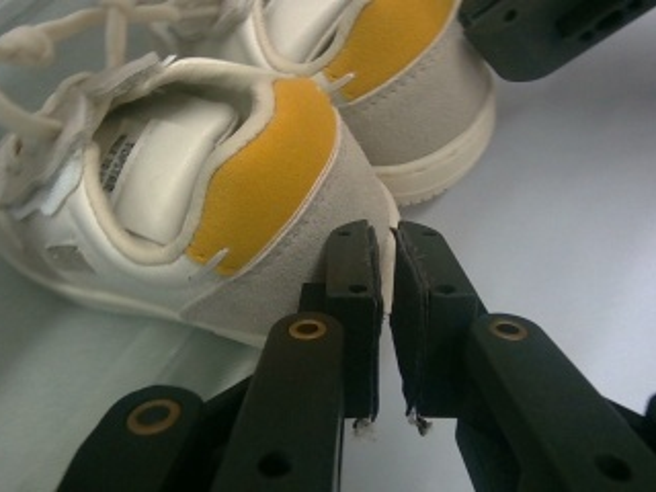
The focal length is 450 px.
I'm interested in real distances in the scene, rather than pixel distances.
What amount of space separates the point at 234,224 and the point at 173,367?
80 millimetres

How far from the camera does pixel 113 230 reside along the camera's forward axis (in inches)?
3.86

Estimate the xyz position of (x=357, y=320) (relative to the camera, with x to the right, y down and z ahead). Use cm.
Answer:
(0.5, 1.2, 7.3)

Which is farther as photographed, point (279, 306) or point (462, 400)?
point (279, 306)

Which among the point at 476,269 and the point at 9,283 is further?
the point at 9,283

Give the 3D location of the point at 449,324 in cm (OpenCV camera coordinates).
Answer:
(1.9, 1.2, 6.8)

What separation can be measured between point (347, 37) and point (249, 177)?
0.171 ft

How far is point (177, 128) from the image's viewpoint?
105mm

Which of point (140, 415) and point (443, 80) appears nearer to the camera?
point (140, 415)

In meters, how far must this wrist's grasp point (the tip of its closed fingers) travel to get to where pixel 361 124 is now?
0.04

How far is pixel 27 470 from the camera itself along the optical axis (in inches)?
5.56

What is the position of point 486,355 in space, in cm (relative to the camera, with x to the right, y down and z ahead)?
(2.1, 1.5, 5.9)

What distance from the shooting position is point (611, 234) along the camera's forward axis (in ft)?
0.48

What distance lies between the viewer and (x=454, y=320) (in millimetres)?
68

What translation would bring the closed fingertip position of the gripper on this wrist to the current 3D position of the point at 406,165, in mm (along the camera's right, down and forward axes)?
(12, -33, 23)

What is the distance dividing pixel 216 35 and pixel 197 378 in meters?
0.10

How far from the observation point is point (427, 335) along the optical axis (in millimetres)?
69

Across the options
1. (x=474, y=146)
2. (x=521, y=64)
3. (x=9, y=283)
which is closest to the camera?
(x=521, y=64)

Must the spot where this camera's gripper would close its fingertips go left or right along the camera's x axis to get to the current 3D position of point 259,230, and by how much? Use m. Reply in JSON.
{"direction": "left", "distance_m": 0.026}

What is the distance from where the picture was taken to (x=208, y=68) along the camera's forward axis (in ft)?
0.34

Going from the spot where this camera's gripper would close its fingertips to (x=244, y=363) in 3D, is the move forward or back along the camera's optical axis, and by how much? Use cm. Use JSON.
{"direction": "forward", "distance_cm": 3.1}

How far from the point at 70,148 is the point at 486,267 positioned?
124 millimetres

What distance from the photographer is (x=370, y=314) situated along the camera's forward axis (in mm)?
73

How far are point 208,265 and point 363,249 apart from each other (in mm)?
35

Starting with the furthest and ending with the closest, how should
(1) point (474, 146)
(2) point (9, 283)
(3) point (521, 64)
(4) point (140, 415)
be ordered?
(2) point (9, 283) > (1) point (474, 146) > (3) point (521, 64) > (4) point (140, 415)

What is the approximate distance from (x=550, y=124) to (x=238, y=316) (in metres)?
0.14

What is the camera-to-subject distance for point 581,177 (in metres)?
0.16
